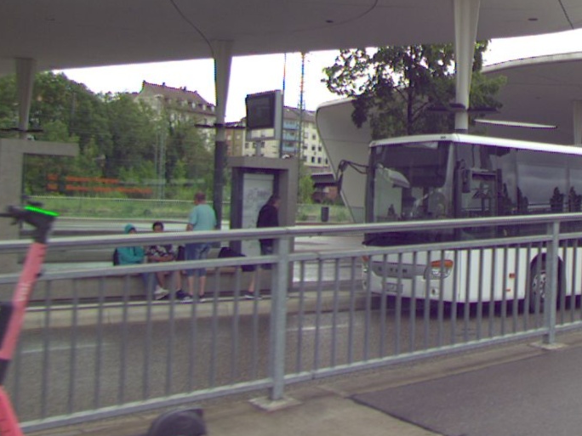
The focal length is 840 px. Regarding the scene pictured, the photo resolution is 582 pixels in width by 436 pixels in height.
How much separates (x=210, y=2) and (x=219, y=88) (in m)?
4.70

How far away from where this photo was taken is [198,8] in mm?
23808

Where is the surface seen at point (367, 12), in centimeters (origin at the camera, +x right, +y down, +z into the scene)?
(208, -535, 2259)

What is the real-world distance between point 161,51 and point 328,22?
9.04m

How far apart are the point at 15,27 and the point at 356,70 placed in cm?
1224

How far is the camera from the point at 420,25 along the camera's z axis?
23.7 metres

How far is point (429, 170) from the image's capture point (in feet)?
47.7

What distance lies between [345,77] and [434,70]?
4.13 meters

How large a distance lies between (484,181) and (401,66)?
21.2 metres

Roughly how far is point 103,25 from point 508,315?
17.1 m

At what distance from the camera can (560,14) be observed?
21390 mm

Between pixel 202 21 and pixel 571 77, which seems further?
pixel 571 77

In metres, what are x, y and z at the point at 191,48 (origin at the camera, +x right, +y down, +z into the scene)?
(-3.38, -5.70, 29.82)

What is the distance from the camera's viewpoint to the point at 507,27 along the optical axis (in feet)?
76.8

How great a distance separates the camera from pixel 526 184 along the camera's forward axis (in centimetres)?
1702

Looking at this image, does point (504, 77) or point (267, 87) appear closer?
point (267, 87)

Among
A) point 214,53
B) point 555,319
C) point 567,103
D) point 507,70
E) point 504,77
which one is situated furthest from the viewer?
point 567,103

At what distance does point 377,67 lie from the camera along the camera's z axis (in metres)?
31.1

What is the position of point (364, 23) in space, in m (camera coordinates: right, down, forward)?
(2.15, -5.38, 24.00)

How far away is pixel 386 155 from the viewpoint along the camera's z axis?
607 inches

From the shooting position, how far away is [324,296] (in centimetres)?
1567

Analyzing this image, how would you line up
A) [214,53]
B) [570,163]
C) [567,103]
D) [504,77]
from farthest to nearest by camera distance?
[567,103]
[504,77]
[214,53]
[570,163]

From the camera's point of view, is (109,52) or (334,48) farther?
(109,52)
